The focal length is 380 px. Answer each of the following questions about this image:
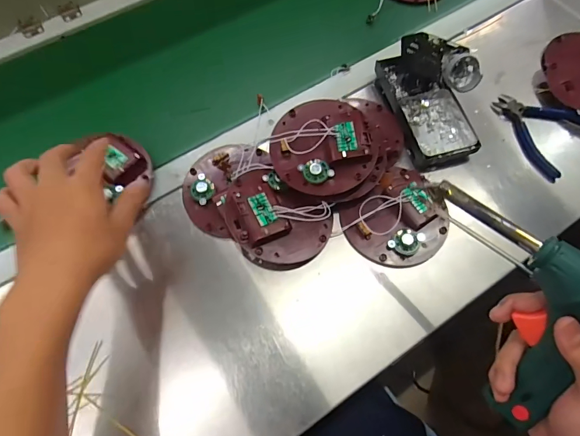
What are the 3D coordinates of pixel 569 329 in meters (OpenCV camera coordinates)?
(0.189, 0.075, 0.256)

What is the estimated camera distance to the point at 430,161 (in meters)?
0.462

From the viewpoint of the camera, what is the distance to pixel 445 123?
0.495 m

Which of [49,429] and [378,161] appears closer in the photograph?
[49,429]

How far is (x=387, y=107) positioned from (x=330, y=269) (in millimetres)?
245

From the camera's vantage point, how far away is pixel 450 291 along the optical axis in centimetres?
52.0

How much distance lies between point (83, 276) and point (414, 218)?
1.069 ft

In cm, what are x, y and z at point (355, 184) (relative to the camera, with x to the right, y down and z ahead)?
(7.3, -3.7, 42.3)

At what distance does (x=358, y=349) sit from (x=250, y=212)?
0.282 meters

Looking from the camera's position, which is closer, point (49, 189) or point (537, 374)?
point (537, 374)

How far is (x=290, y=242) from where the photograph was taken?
1.372 ft

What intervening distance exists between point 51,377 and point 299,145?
0.310 meters

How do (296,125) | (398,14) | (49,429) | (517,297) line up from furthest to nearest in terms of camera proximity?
(398,14), (296,125), (517,297), (49,429)

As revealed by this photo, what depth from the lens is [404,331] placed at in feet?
1.756

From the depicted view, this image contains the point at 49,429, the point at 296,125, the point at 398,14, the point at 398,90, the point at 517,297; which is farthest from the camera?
the point at 398,14

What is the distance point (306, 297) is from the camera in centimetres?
57.6

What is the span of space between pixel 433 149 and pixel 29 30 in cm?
62.2

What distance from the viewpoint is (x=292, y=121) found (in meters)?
0.459

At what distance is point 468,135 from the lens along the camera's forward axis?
0.482 meters

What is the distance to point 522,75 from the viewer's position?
0.550 m

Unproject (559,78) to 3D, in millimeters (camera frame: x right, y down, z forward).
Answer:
(370, -191, 513)

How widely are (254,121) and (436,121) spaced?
0.240 metres

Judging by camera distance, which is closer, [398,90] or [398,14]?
[398,90]
